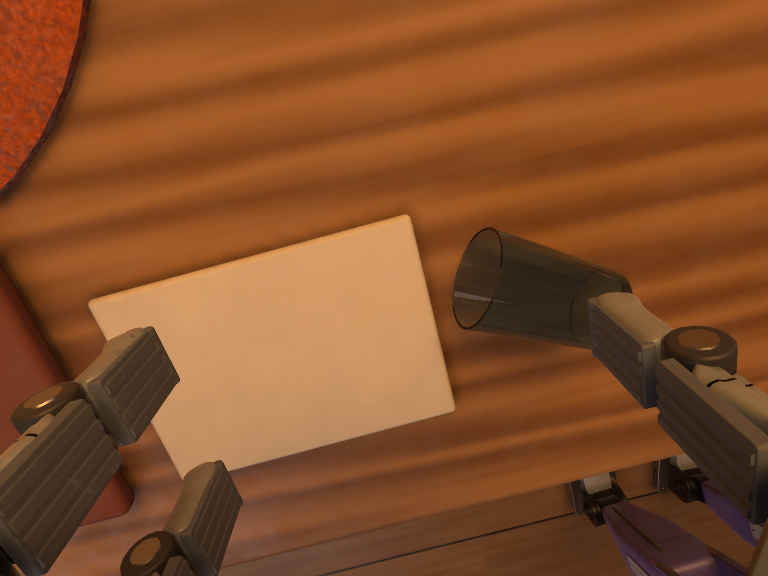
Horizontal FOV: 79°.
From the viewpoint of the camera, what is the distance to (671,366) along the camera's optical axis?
4.20 inches

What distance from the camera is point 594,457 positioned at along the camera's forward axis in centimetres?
39.8

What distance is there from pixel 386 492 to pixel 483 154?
280 mm

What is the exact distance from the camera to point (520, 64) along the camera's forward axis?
28.2 centimetres

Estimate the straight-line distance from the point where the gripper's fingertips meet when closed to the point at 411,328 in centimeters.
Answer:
18.0

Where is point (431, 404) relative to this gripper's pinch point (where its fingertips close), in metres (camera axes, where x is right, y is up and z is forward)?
(0.034, -0.060, 0.204)

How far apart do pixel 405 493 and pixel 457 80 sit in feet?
1.050

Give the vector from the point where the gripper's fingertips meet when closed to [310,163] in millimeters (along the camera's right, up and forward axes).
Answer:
(-48, 106, 141)

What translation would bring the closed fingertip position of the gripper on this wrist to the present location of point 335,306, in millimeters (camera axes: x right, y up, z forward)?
(-35, 15, 169)

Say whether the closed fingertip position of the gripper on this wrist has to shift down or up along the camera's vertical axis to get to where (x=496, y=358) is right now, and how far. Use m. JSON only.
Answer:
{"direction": "down", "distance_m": 0.026}

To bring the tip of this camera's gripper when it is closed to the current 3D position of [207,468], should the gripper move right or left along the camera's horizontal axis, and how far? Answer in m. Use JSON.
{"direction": "left", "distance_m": 0.061}

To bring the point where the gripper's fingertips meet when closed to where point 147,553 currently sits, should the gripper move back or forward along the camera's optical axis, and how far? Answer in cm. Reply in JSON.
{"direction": "back", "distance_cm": 2.1}

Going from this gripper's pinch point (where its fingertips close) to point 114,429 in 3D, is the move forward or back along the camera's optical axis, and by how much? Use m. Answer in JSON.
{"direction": "back", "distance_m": 0.032}

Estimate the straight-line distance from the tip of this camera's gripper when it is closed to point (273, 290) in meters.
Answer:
0.180

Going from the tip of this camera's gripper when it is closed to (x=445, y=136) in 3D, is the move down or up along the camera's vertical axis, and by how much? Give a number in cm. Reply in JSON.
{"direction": "up", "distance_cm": 12.3}

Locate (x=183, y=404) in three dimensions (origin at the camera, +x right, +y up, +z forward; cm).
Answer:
(-14.4, -8.4, 33.8)

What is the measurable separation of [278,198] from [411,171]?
0.284 ft

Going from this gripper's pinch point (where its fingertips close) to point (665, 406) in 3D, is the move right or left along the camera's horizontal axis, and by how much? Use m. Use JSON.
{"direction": "right", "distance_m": 0.065}

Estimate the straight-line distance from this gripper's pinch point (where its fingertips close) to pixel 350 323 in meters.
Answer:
0.176

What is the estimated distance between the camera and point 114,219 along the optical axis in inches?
11.62
